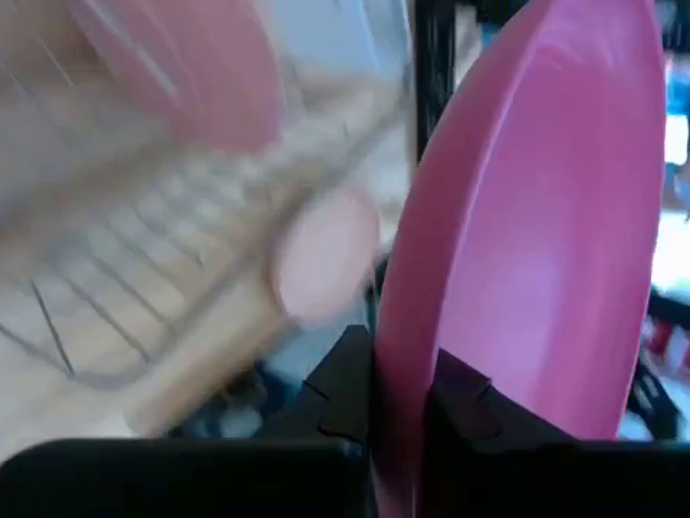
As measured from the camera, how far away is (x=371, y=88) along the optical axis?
24.20 inches

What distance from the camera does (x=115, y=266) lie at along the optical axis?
43.1cm

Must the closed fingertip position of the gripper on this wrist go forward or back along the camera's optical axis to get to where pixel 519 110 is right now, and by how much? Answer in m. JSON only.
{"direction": "forward", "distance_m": 0.029}

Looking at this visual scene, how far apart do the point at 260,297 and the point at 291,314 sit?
6.1cm

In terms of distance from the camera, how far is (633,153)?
18.3 centimetres

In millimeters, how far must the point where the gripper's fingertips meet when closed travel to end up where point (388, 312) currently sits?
27

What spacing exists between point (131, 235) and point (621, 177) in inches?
15.62

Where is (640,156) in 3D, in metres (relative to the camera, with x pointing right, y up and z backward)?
(0.116, 0.040, -0.185)

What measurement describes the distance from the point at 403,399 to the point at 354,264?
606 mm

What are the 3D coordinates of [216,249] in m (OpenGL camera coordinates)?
(-0.144, 0.010, -0.516)

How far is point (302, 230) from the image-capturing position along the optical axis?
0.587 meters

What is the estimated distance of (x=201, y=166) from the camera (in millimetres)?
463

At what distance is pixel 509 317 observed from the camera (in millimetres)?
168

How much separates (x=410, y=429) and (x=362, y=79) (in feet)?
1.906

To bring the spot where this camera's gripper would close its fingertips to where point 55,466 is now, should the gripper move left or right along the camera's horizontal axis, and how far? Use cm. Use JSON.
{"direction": "left", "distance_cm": 2.9}

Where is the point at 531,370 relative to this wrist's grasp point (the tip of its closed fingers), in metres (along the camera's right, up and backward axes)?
(0.066, -0.024, -0.075)

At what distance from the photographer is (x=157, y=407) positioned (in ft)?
1.749

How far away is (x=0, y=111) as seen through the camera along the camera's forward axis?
12.71 inches

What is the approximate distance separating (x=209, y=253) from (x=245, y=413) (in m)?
0.210

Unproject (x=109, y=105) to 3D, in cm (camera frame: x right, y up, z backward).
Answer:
(-19.4, 12.6, -37.7)

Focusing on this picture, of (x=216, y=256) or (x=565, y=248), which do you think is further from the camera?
(x=216, y=256)

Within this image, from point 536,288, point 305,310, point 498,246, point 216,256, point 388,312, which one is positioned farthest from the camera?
point 305,310

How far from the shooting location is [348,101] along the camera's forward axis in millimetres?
590

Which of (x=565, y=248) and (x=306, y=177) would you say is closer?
(x=565, y=248)

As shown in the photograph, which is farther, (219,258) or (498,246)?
(219,258)

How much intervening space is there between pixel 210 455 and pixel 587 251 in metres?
0.195

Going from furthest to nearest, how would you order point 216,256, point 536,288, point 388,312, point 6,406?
point 216,256 > point 6,406 > point 536,288 > point 388,312
